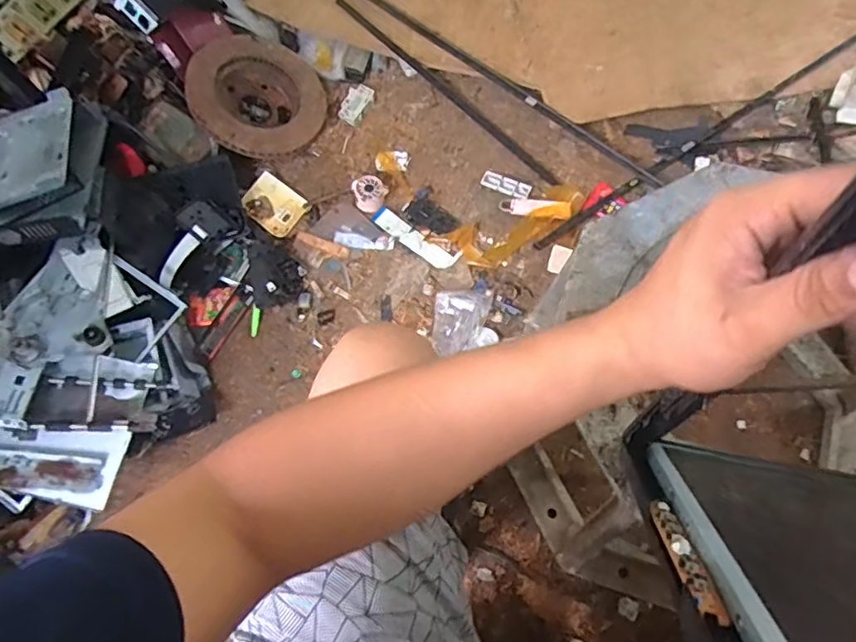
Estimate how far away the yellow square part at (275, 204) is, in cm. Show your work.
Opposite edges: (249, 188), (297, 225)
Actual size ≈ 11.1 cm
Size in pixels = sqrt((297 - 249)^2 + (225 - 188)^2) = 61 px
Focal length ≈ 590 px
Distance = focal length * actual size / size in pixels = 590 * 11.1 / 61 = 107.4 cm
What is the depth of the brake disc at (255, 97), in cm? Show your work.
Opposite edges: (185, 96), (327, 96)
Actual size ≈ 27.0 cm
Size in pixels = 327 - 185 = 142 px
Distance = focal length * actual size / size in pixels = 590 * 27.0 / 142 = 112.2 cm
